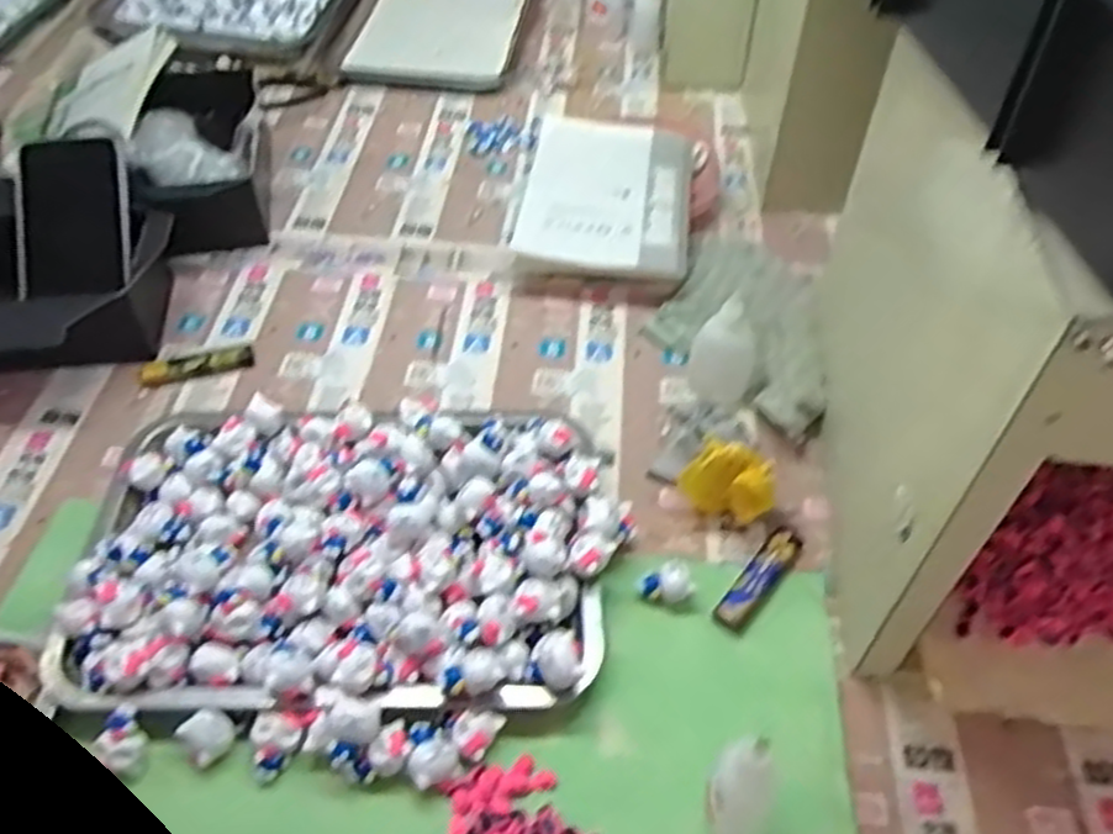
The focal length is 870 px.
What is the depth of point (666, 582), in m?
0.52
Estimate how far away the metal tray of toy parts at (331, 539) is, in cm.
53.3
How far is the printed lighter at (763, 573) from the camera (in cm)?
53.6
